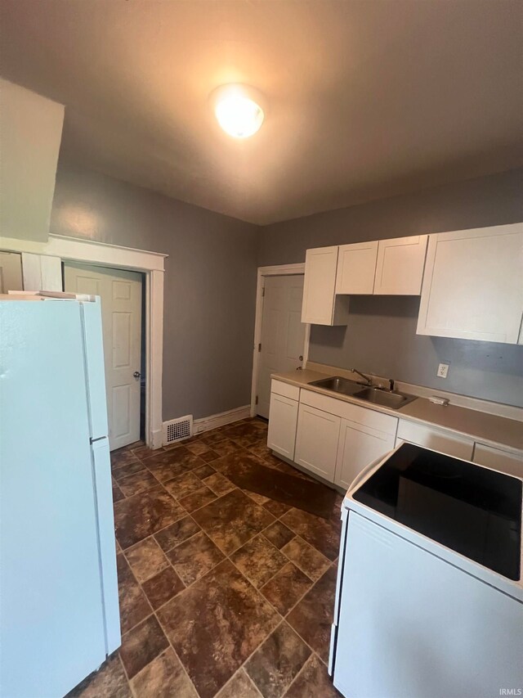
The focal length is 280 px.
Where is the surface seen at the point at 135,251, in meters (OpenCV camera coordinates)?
(-1.21, -0.93, 2.67)

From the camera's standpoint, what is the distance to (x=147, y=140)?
1884mm

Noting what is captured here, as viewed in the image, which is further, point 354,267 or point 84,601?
point 354,267

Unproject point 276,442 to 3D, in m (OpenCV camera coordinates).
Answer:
(0.16, 1.00, 2.98)

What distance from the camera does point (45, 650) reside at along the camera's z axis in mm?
1036

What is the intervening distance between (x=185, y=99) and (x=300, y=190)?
1.33 m

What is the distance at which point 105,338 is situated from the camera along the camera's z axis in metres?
2.74

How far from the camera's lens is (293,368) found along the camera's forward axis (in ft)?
11.8

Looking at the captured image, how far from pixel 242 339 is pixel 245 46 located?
292 centimetres

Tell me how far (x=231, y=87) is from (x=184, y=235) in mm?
1812

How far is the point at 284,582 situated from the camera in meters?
1.66

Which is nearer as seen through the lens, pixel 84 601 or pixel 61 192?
pixel 84 601

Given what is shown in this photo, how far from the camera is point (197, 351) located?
3.37m

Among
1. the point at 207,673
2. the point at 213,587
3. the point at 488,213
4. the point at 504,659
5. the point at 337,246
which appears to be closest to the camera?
the point at 504,659

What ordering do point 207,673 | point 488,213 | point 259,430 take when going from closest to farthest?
point 207,673
point 488,213
point 259,430

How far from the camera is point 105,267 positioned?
8.77 ft

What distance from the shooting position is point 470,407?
7.21ft

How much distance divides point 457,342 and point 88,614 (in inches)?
110

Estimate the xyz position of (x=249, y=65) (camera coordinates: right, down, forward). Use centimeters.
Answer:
(-5, -129, 126)

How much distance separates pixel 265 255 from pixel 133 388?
2342 mm

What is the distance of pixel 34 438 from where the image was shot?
0.93 meters

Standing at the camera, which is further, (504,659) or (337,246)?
(337,246)

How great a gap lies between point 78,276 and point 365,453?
2913 millimetres
